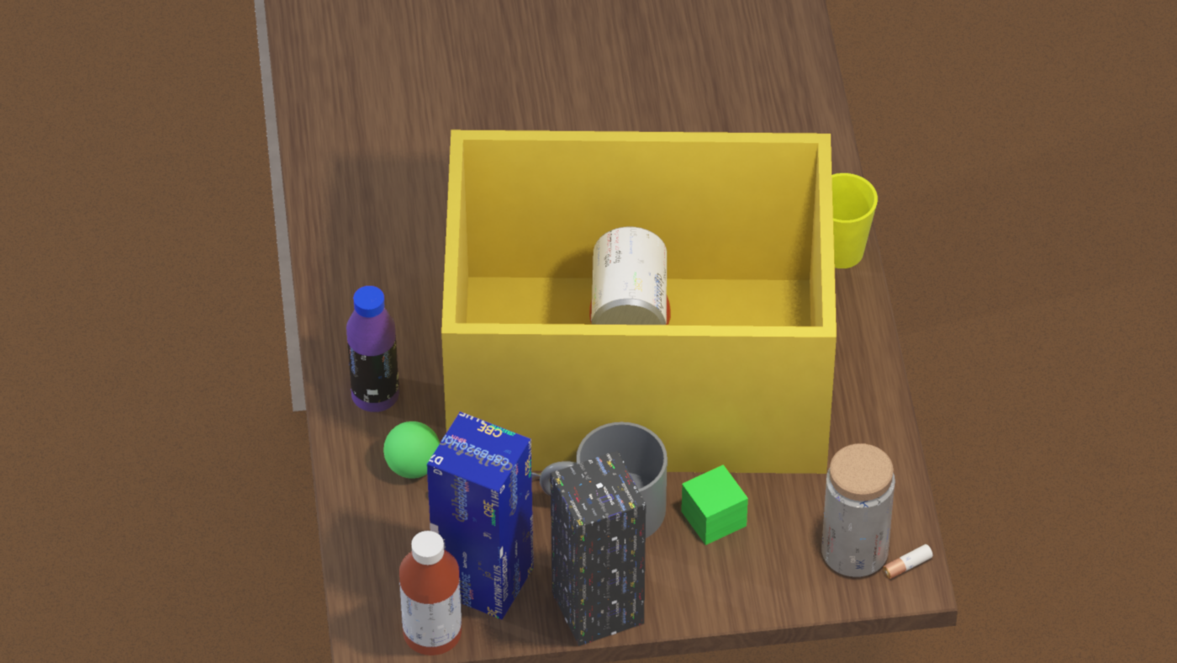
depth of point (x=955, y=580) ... 5.22 meters
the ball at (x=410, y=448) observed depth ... 4.15 meters
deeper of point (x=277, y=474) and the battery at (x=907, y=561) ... point (x=277, y=474)
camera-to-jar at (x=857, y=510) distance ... 4.02 meters
